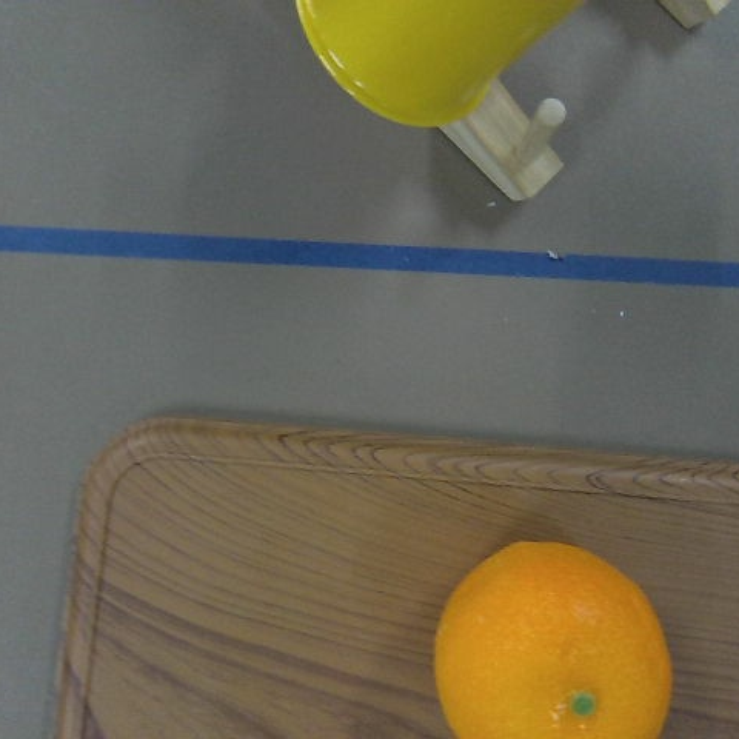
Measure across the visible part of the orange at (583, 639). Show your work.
Physical span ≈ 7.2 cm
Edges: (434, 639), (665, 639)
Span in the image = 665 - 434 = 231 px
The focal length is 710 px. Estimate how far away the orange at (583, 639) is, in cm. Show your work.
Depth = focal length * physical span / span in the image = 710 * 7.2 / 231 = 22.1 cm
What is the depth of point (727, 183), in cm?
28.9
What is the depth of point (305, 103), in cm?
28.2
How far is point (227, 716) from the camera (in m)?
0.261
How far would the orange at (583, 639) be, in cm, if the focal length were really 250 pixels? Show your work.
Depth = focal length * physical span / span in the image = 250 * 7.2 / 231 = 7.8 cm
